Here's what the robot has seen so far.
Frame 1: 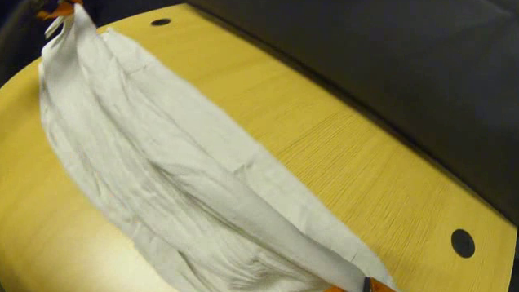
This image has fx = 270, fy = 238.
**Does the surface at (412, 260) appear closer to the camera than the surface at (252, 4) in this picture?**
Yes.

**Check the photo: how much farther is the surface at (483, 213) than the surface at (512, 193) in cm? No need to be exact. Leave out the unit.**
4

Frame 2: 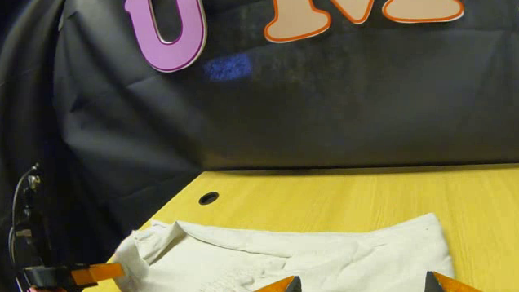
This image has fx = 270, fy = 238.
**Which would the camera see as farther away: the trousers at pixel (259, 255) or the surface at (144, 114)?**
surface at (144, 114)

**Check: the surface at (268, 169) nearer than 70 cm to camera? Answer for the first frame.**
Yes.

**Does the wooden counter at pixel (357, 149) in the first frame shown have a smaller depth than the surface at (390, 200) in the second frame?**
Yes.

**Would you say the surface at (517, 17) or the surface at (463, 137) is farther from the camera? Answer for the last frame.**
surface at (463, 137)

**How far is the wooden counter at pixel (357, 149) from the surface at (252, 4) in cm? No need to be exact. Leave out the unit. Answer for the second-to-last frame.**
32

